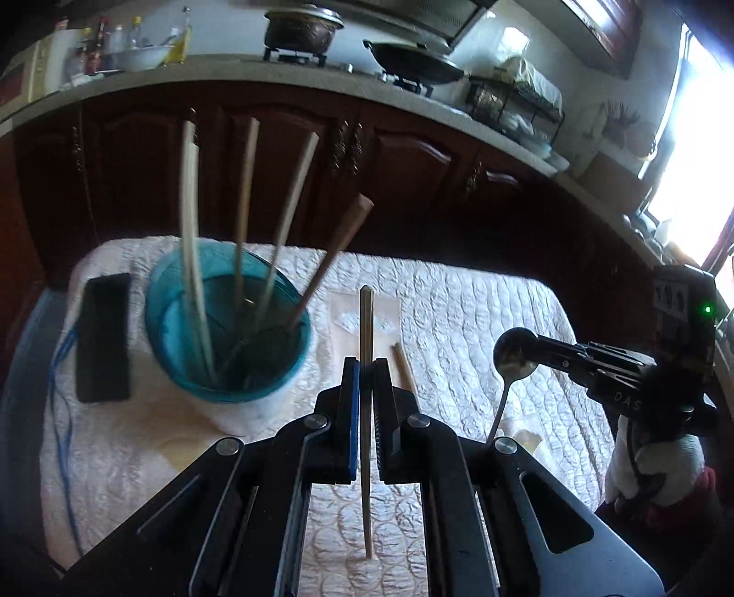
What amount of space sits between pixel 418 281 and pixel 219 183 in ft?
2.008

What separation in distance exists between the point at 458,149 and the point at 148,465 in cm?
96.8

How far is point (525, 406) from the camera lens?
344mm

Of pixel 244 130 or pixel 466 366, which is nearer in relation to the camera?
pixel 466 366

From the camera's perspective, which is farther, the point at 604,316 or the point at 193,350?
the point at 604,316

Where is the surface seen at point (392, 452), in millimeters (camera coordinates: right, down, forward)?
(9, 44, 74)

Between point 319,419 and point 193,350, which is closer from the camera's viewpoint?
point 319,419

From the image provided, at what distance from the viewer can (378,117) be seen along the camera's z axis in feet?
2.066

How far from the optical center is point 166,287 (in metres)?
0.172

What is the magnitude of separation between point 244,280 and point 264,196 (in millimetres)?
608

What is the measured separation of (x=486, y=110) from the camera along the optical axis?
1.041 metres

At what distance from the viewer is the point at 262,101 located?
53.0 cm

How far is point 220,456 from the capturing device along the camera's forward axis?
0.064 metres

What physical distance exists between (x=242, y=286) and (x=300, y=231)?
66.5 centimetres

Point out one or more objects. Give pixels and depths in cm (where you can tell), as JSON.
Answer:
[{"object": "black block", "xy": [103, 338]}, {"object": "thin wooden chopstick", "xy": [366, 322]}, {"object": "flowered cup", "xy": [225, 331], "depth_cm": 21.2}, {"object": "blue cable", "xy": [52, 369]}, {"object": "metal spoon", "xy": [514, 356], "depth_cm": 19.7}]

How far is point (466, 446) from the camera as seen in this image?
7.3cm

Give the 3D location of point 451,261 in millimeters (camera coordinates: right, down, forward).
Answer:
(358, -155, 1095)

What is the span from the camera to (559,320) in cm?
47.6
